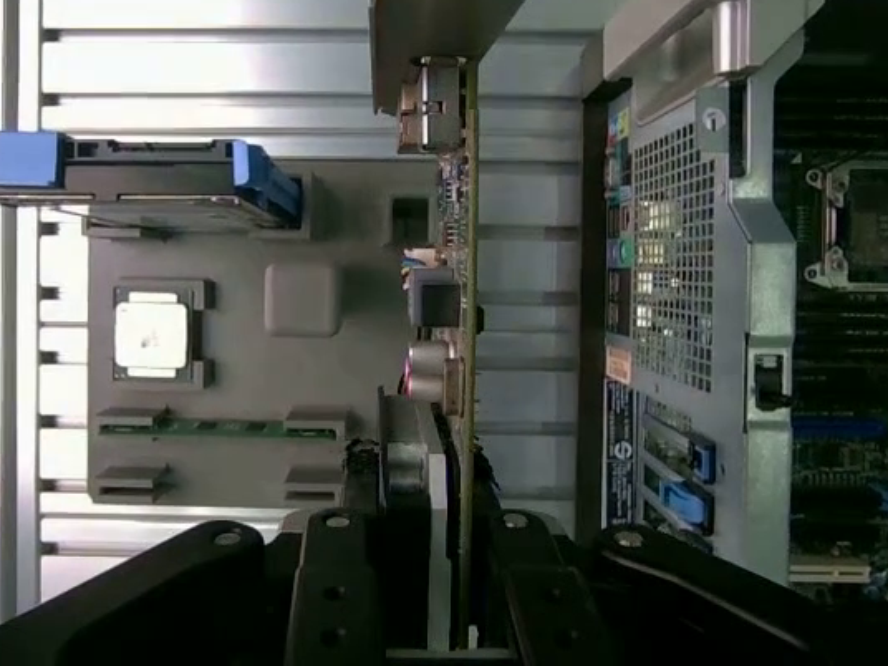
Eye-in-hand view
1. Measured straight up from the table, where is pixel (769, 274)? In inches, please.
6.1 in.
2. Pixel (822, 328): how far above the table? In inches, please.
0.0 in.
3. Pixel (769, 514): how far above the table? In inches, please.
6.0 in.
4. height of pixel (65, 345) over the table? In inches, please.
0.0 in.
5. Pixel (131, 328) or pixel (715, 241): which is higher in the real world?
Pixel (715, 241).
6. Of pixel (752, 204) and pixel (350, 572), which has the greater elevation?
Pixel (350, 572).
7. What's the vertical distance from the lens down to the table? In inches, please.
15.3 in.
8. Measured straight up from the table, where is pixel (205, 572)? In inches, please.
11.8 in.
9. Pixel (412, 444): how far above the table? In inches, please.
10.4 in.
